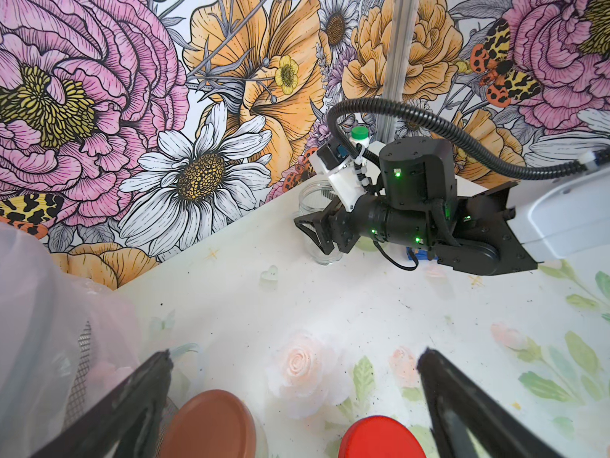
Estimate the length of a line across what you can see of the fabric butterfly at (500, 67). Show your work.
Physical size ≈ 13.7 cm
Endpoints: (485, 38), (518, 100)
Apparent size = √((518 - 485)² + (100 - 38)²) = 70 px
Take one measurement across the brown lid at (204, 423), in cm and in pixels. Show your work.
Physical size ≈ 7.6 cm
Endpoints: (170, 423), (254, 423)
Apparent size = 254 - 170 = 84 px
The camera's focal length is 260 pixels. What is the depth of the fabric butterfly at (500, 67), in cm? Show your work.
Depth = focal length · physical size / apparent size = 260 · 13.7 / 70 = 50.9 cm
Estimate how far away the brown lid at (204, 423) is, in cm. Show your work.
Depth = focal length · physical size / apparent size = 260 · 7.6 / 84 = 23.5 cm
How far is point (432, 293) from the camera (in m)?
0.432
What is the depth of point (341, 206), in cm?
37.1
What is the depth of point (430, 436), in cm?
30.5
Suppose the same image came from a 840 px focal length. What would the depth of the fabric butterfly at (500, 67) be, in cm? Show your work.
Depth = focal length · physical size / apparent size = 840 · 13.7 / 70 = 164.4 cm
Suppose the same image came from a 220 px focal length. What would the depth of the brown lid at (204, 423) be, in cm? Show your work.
Depth = focal length · physical size / apparent size = 220 · 7.6 / 84 = 19.9 cm
